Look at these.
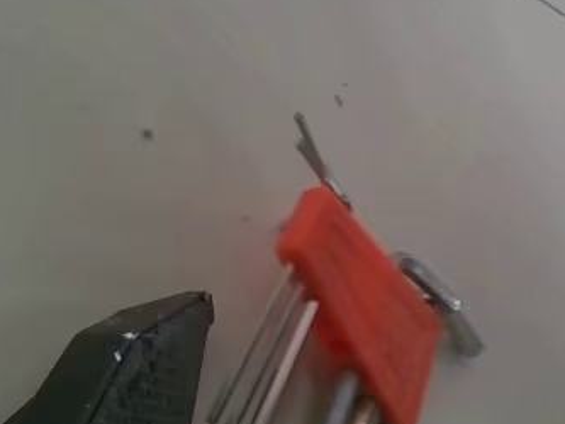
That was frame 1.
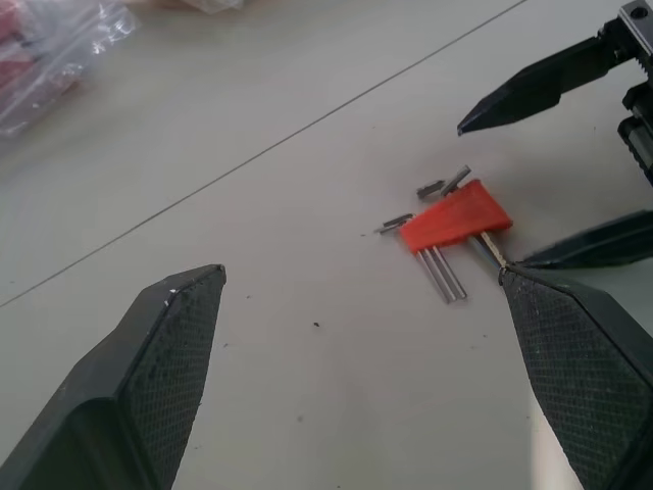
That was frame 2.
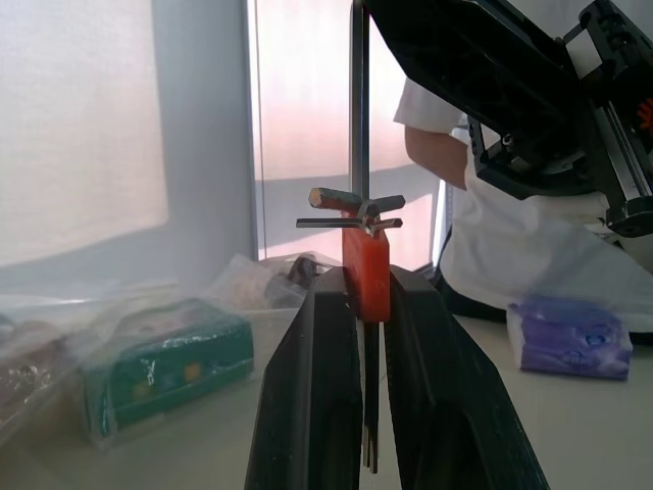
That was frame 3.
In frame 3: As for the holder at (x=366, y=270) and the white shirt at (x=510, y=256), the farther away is the white shirt.
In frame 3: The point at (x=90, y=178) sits 735 mm from the camera.
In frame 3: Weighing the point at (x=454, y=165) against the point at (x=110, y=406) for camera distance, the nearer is the point at (x=110, y=406).
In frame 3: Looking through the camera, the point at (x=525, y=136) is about 139 mm away.
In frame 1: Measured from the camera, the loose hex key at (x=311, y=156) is 136 mm away.
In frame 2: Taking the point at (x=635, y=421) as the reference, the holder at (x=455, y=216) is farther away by 138 mm.
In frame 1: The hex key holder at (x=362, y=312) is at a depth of 114 mm.
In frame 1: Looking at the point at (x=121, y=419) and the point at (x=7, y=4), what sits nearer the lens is the point at (x=121, y=419).
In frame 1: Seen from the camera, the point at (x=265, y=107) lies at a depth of 131 mm.
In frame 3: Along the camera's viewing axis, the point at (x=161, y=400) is 404 mm out.
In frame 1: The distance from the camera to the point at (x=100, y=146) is 102 mm.
